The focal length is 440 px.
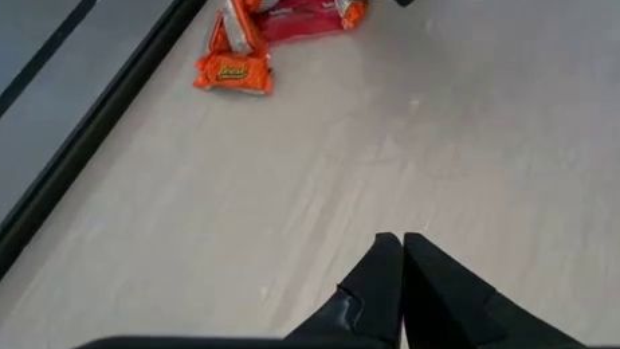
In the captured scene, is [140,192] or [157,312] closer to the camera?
[157,312]

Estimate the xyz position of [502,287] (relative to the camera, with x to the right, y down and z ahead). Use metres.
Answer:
(0.145, 0.086, 0.315)

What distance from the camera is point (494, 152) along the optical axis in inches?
14.25

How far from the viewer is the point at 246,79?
0.418 meters

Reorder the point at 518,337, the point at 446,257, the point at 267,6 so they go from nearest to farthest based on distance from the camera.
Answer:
the point at 518,337 → the point at 446,257 → the point at 267,6

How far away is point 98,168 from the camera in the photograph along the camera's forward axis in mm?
420

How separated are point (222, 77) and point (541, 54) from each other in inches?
12.02

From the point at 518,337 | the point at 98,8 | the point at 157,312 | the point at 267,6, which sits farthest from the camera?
the point at 98,8

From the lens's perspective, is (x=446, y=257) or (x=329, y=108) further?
(x=329, y=108)

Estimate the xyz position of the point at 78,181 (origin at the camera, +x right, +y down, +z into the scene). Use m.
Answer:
(-0.212, 0.007, 0.418)

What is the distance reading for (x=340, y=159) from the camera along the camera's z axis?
38.3cm

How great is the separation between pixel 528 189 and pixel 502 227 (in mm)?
40

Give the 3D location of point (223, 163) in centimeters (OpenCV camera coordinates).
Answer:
(-7.7, -1.0, 40.1)

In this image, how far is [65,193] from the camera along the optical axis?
41.4cm

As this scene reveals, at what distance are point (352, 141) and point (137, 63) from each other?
235 millimetres

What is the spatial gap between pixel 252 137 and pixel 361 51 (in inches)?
5.42

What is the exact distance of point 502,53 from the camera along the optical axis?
1.325 feet

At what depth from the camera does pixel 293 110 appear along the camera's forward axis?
0.413 meters

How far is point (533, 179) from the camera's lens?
0.346m

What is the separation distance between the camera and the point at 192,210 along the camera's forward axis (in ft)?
1.265

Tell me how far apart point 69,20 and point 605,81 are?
5.968 feet

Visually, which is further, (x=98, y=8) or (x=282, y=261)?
(x=98, y=8)

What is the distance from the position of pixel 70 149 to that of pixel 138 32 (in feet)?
4.497
